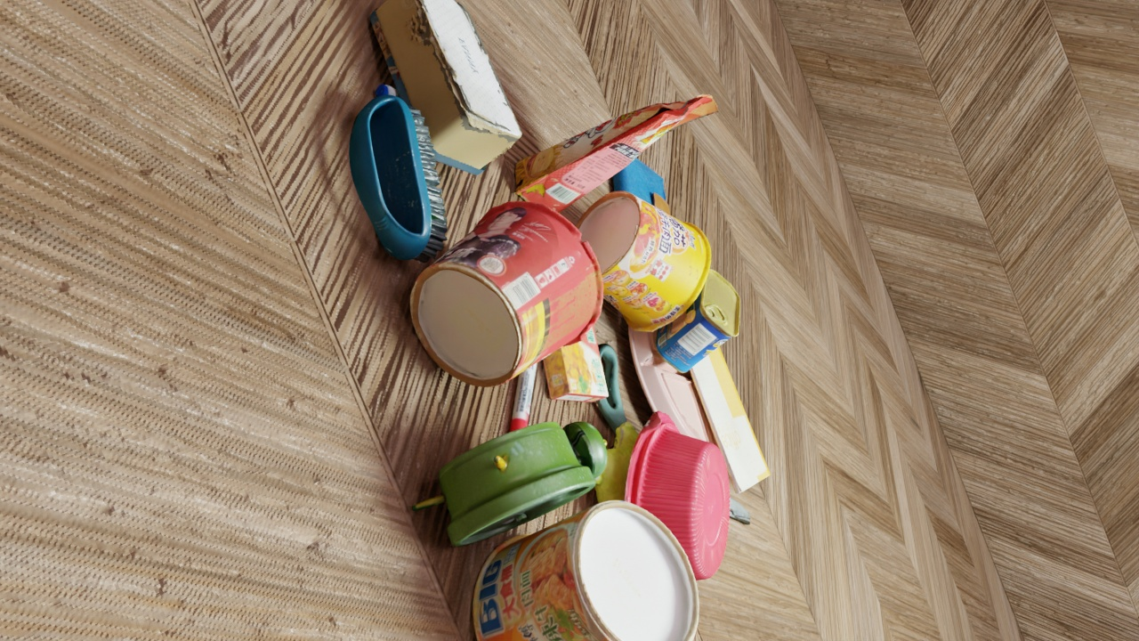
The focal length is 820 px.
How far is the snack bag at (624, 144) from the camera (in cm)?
85.8
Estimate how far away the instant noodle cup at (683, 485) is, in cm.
83.6
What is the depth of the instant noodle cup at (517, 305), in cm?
67.3
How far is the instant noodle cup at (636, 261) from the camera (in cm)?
92.2
